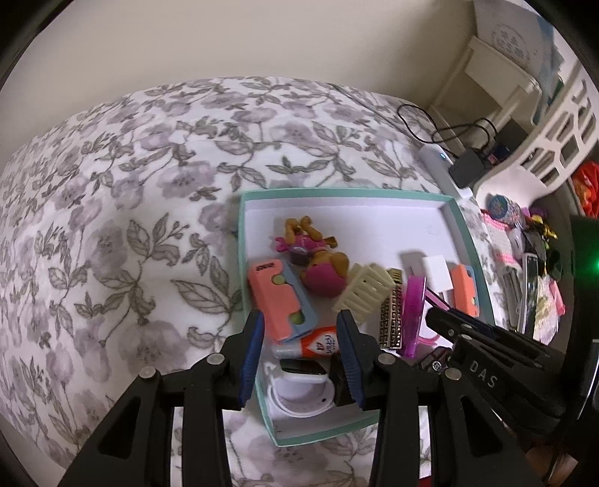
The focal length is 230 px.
> What distance is there between the small orange-and-white bottle at pixel <318, 343> and the point at <139, 269> (mm)? Format: JSON
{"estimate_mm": 193}
> Say which is nearer to the lens: the small orange-and-white bottle at pixel <318, 343> or the point at <382, 223>. Format: JSON
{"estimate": "small orange-and-white bottle at pixel <318, 343>"}
> Work out how far the black block at pixel <339, 386> is from the camera's viewpoint. [mm] Format: JSON
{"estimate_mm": 163}
> Report the depth value at the point at <251, 451>. [mm] Format: JSON
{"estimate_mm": 154}
> Estimate how far the black block at pixel <339, 386> lies from the point at <325, 295> in the physical scene. [mm] Format: JSON
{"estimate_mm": 78}
> If you measured from the camera, would the point at <325, 295> or the point at <217, 369> be closer? Format: JSON
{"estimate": "point at <217, 369>"}
